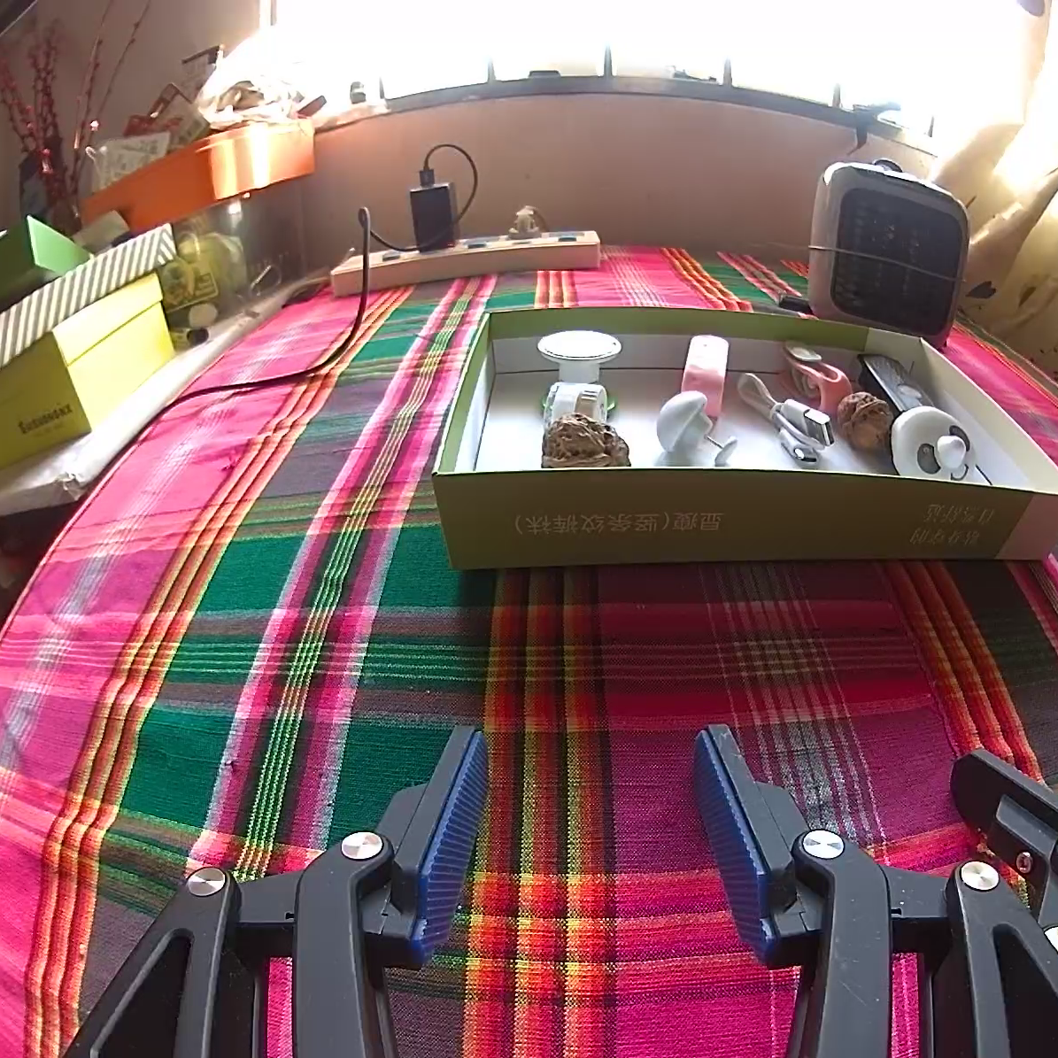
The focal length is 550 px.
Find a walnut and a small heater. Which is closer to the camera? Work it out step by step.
Walnut: pixel (577, 441), depth ≈ 16.4 cm
Small heater: pixel (887, 234), depth ≈ 26.6 cm
Depths: 16.4 < 26.6
Closer to the camera: walnut
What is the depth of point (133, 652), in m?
0.143
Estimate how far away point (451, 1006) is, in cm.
8.6
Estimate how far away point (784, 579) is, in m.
0.165
